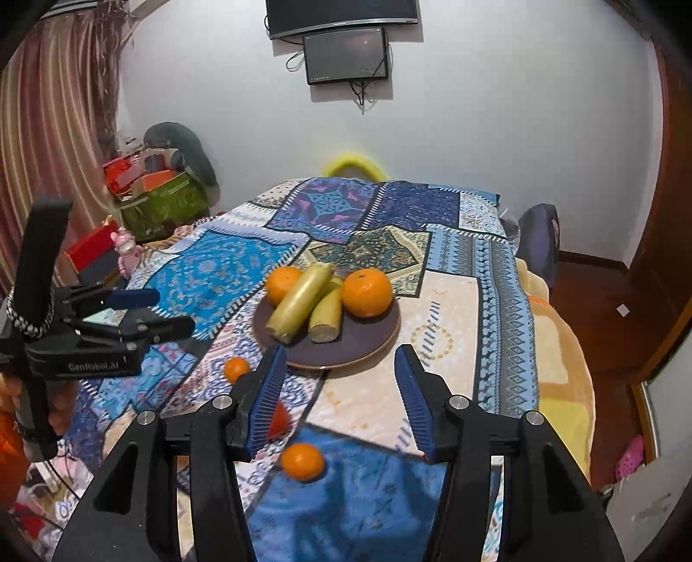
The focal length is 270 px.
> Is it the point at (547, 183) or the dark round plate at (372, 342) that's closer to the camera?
The dark round plate at (372, 342)
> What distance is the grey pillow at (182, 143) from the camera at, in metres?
1.225 m
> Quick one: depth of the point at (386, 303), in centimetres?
33.2 cm
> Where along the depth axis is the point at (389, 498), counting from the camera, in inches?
7.1 in
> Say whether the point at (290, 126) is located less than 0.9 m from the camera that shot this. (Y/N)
N
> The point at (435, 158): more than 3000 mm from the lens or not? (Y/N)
N
